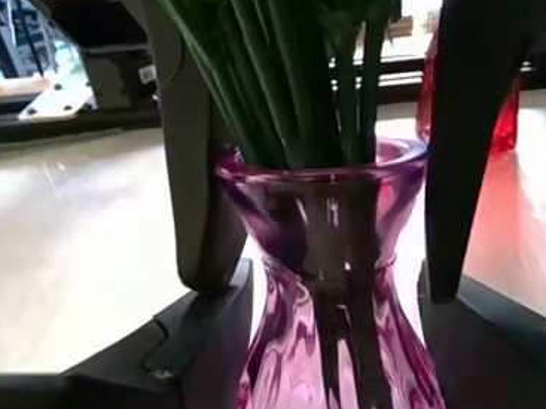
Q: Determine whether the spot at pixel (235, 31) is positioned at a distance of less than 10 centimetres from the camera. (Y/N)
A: Y
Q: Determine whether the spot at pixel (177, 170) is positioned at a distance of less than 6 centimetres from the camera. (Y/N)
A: N
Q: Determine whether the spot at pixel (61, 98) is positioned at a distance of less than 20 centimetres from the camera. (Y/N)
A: N
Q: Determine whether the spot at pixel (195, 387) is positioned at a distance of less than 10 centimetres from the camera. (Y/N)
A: Y
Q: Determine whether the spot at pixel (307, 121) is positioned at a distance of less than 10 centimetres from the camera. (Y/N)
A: Y
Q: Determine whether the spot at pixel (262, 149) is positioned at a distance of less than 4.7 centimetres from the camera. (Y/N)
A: N
